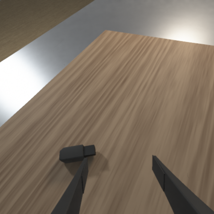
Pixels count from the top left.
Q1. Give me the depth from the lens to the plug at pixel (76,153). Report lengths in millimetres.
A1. 193 mm.

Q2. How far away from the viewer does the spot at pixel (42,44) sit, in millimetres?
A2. 438 mm.

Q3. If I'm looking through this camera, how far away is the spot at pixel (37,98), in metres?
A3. 0.289 m.

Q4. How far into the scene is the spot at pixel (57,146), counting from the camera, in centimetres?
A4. 22.0 cm.

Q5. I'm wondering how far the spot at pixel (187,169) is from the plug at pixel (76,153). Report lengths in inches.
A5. 5.8 in.

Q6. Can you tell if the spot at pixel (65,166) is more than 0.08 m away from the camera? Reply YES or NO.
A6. YES.

